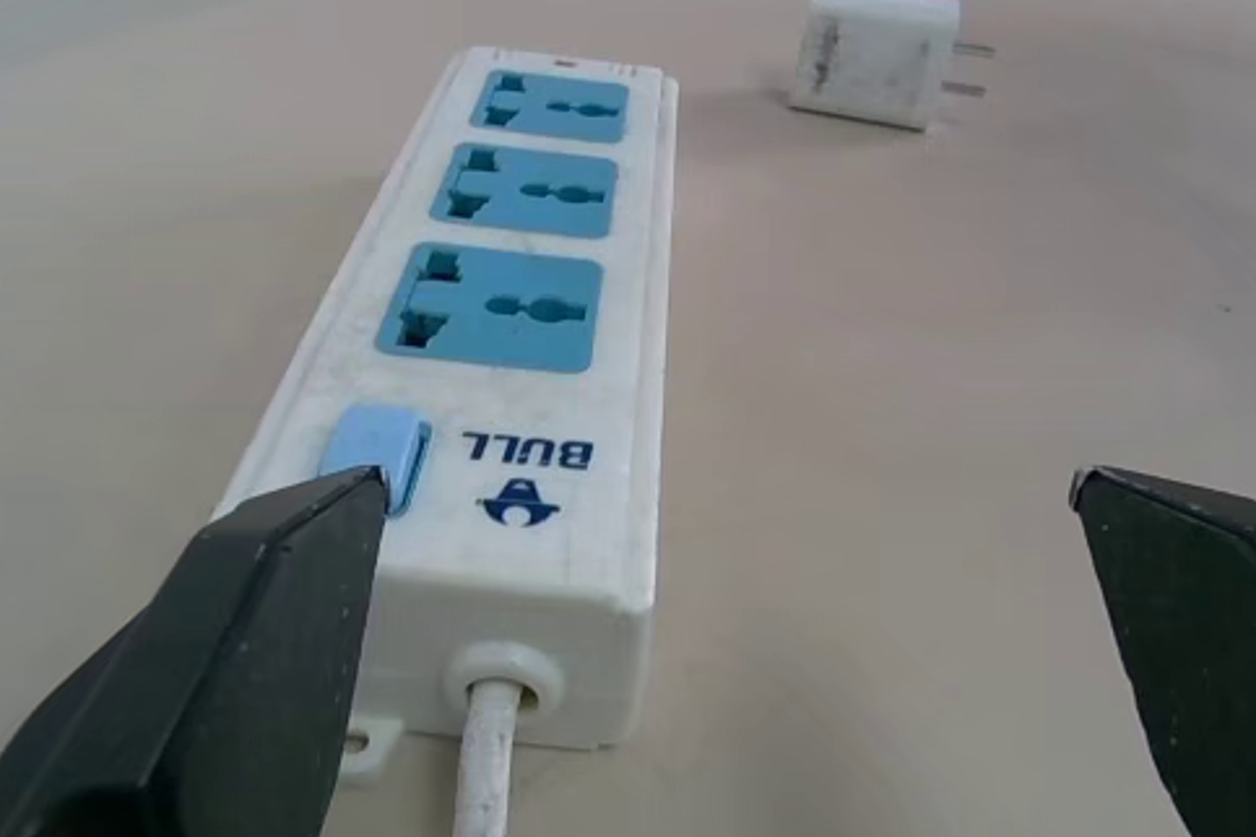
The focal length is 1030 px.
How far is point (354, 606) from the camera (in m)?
0.095
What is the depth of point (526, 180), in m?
0.196
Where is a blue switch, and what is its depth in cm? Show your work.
Location: (388, 437)
Edge pixels: (334, 436), (420, 470)
Apparent size = √((420 − 334)² + (470 − 436)²) = 92 px
True size ≈ 1.2 cm
Distance from the camera = focal length × true size ÷ apparent size = 1030 × 1.2 ÷ 92 = 13.4 cm
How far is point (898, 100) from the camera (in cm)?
30.4
